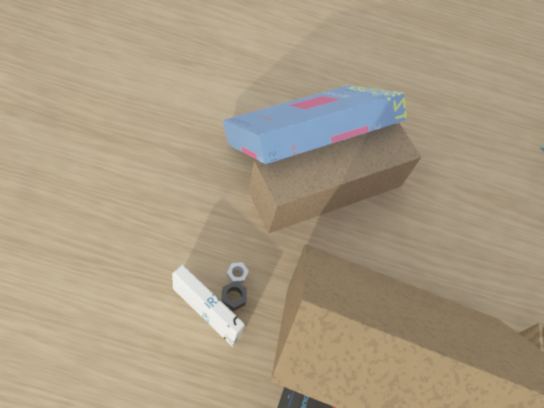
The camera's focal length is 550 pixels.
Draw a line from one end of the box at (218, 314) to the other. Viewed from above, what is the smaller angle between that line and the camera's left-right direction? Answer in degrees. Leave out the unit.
42

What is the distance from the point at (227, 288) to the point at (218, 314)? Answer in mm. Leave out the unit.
34

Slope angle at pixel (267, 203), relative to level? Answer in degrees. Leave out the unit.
90

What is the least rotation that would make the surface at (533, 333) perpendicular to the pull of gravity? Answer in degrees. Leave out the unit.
90

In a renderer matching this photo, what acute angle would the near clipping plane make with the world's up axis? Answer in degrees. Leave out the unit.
61

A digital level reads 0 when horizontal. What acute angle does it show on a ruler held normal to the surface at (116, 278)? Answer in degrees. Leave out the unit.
90

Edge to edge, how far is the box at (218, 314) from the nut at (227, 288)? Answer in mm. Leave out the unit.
7

